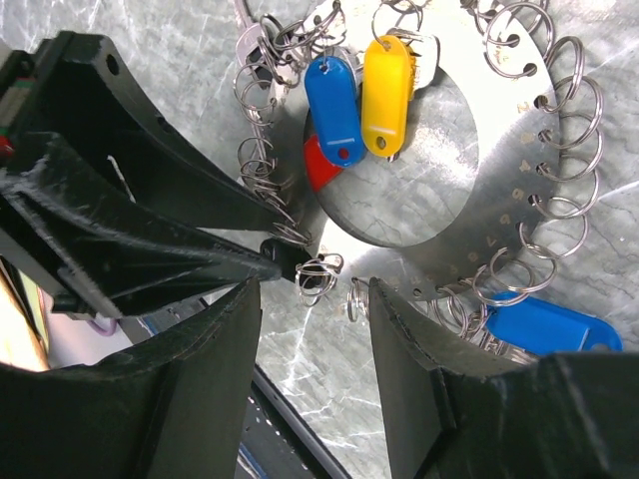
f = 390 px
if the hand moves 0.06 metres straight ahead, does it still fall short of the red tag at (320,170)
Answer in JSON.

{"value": true}

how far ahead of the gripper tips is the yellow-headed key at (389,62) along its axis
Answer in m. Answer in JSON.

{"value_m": 0.069}

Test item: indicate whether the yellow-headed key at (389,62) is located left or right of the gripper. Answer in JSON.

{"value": "right"}

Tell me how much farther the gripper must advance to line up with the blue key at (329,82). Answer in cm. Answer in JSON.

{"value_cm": 8.1}

